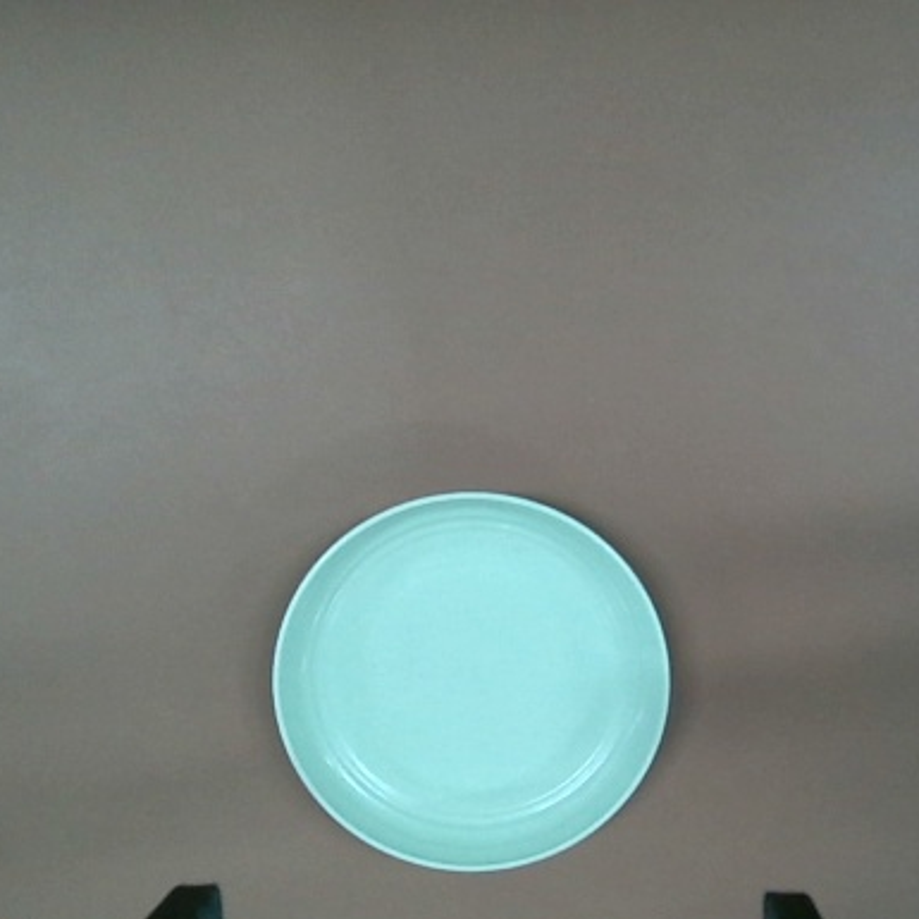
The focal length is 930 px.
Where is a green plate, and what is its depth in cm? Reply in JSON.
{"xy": [473, 650], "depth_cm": 48.3}
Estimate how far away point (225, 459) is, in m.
0.465
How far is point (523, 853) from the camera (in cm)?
48.8
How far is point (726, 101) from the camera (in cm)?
44.0
